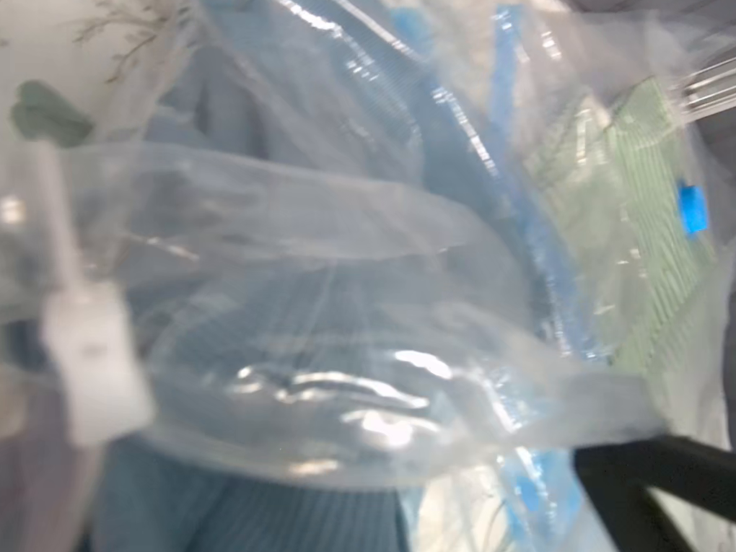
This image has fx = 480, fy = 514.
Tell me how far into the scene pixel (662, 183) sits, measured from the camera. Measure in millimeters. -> Approximately 410 millimeters.
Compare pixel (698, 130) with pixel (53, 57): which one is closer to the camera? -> It's pixel (53, 57).
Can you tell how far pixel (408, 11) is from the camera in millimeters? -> Estimated at 263 millimeters.
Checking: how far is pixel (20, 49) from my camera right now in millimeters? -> Close to 132 millimeters.
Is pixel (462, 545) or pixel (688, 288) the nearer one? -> Pixel (462, 545) sits closer.
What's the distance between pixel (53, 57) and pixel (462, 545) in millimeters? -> Roughly 249 millimeters in a straight line.
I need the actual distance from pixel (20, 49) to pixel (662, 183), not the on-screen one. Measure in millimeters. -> Around 431 millimeters, point to point.
